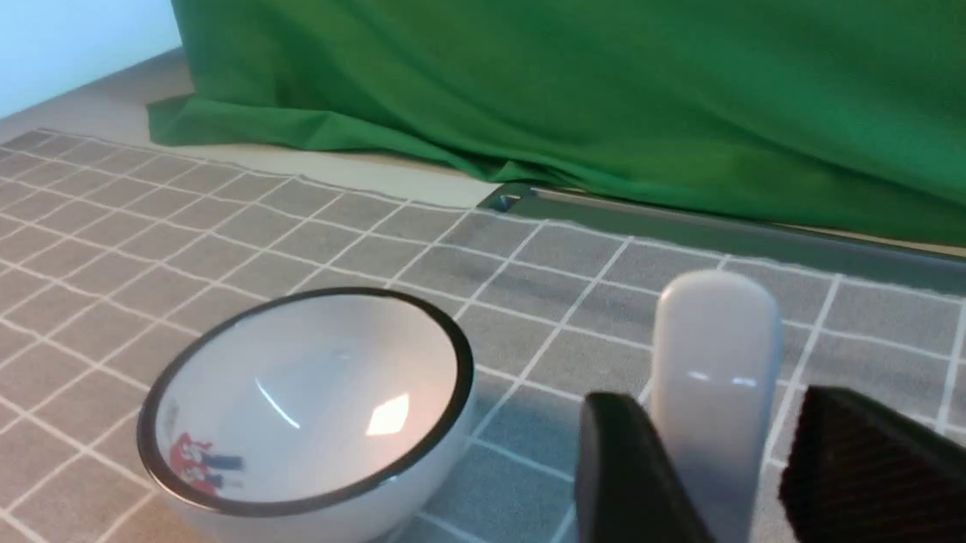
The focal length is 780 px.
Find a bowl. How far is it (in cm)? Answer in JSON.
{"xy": [303, 427], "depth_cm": 28.7}
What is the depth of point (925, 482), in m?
0.097
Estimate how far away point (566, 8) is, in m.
0.420
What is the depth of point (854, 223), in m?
0.378
